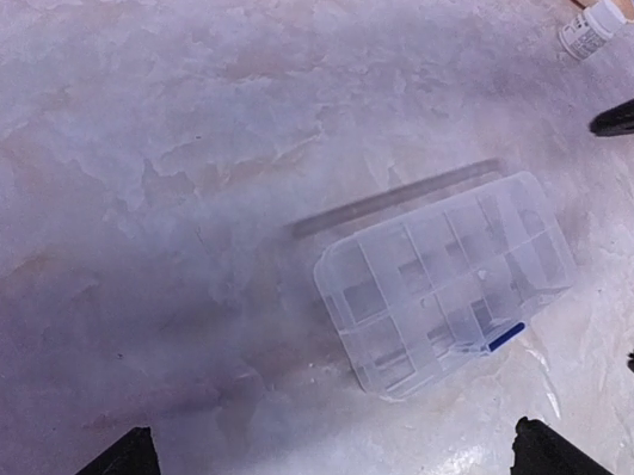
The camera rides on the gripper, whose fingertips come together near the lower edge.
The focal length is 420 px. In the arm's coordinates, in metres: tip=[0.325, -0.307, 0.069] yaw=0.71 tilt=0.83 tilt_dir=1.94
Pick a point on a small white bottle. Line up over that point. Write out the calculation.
Small white bottle: at (594, 28)
Where the gripper would land: (279, 426)
Error right in the image ~ 0.240 m
Error up in the image ~ 0.268 m
Image right, in the arm's axes = (cos(yaw), sin(yaw)) = (cos(0.71), sin(0.71)) = (0.758, 0.652)
Image up, in the arm's axes = (-sin(yaw), cos(yaw)) = (-0.652, 0.758)
Move = error right * image right + error up * image up = 0.240 * (0.758, 0.652) + 0.268 * (-0.652, 0.758) = (0.007, 0.360) m
New position = tip + move = (0.325, -0.307) + (0.007, 0.360) = (0.332, 0.053) m
Length of the move = sqrt(0.007**2 + 0.360**2) = 0.360 m
Lined up already (within 0.02 m)? 0.360 >= 0.02, so no
